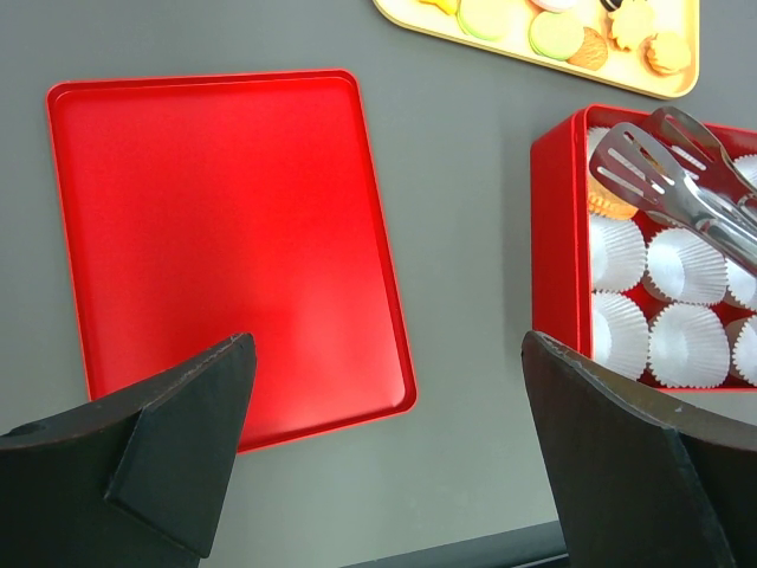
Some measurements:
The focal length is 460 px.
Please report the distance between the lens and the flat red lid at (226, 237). roughly 12.0 in
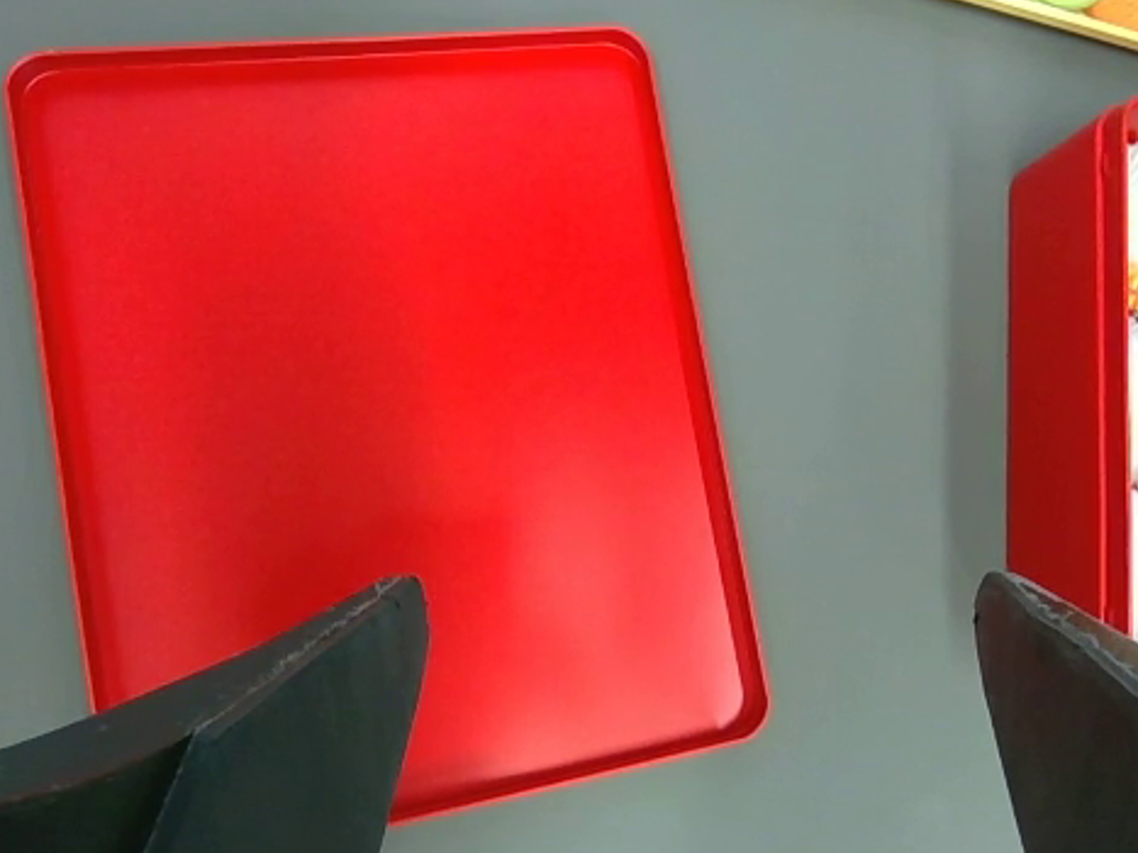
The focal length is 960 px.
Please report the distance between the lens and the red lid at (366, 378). roughly 12.0 in
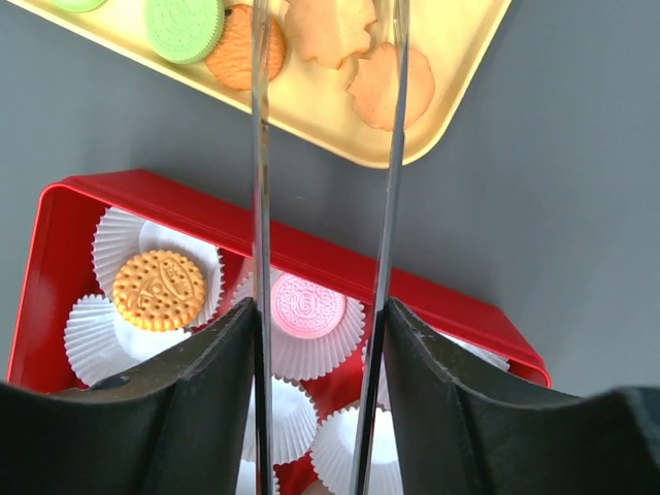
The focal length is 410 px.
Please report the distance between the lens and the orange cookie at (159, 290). roughly 8.7 in
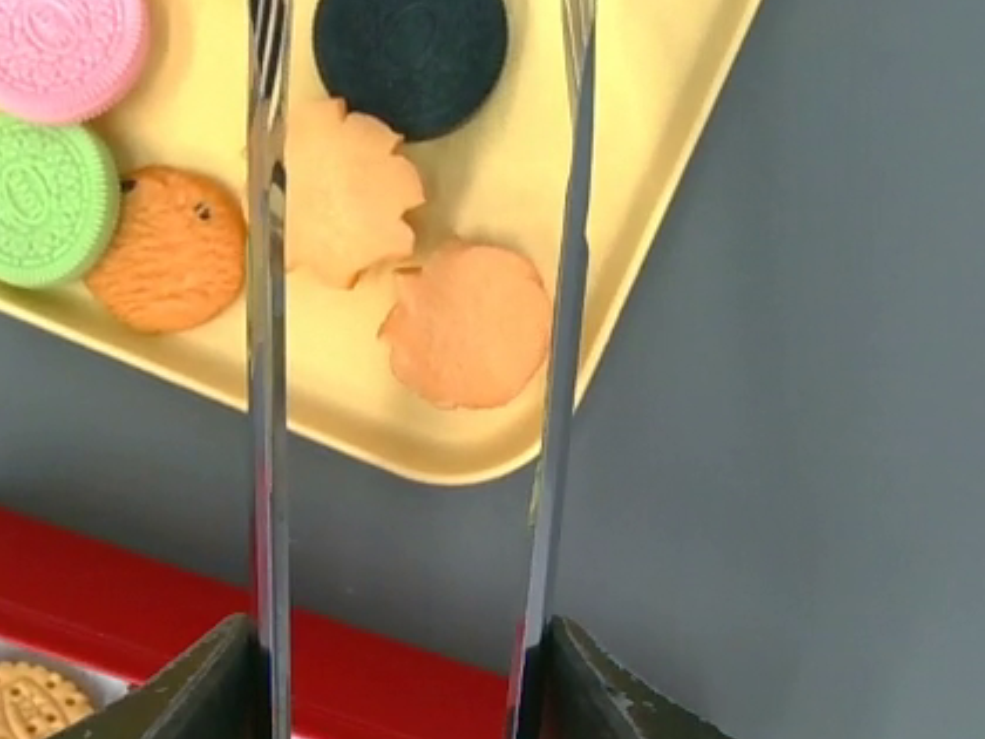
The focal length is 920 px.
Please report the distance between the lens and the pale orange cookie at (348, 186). roughly 8.5 in
